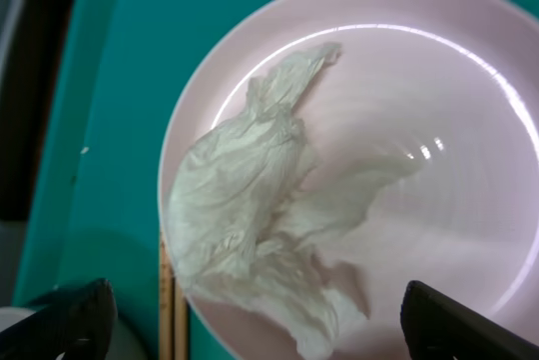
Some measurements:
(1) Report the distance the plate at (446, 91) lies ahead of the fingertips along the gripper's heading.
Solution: 0.081 m in the pointing direction.
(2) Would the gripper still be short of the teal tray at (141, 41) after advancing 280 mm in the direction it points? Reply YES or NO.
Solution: NO
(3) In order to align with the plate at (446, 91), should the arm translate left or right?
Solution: For the plate at (446, 91), it's right.
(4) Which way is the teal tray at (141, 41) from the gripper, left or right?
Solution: Pretty sure it's left.
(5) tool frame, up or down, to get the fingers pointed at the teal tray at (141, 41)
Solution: Shift up.
